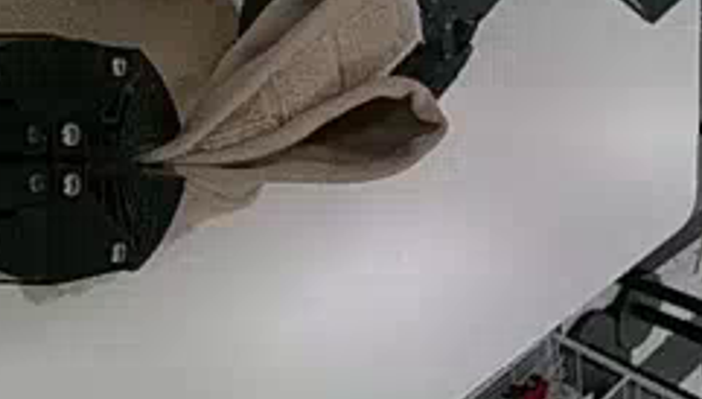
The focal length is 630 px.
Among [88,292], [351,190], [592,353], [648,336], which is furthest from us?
[648,336]

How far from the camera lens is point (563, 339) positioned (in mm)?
2056

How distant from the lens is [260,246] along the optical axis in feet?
1.44

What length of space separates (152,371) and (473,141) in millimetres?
299

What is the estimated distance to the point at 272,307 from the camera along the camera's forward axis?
45.6 centimetres

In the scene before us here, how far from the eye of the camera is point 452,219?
539mm

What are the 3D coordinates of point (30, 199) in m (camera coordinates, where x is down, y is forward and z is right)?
(0.000, 0.144, -0.070)

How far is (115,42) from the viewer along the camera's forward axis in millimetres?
344

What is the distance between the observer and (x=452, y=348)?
0.58 m

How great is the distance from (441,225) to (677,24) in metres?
0.38

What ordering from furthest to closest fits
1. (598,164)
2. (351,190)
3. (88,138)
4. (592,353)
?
1. (592,353)
2. (598,164)
3. (351,190)
4. (88,138)

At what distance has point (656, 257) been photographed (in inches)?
99.17

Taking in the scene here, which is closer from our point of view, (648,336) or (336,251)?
(336,251)

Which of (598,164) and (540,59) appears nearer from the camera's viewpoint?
(540,59)

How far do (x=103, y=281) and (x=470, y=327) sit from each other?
33.5 centimetres

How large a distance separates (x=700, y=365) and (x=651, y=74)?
2799 millimetres

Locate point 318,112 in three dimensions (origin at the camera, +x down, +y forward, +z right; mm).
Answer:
(-30, 213, -11)

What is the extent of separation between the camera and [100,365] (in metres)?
0.40

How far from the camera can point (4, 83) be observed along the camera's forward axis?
0.14 meters

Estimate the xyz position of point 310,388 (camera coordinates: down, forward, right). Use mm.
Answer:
(144, 497, -30)

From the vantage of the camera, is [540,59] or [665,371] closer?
[540,59]

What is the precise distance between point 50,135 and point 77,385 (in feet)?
0.94

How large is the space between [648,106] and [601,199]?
119mm
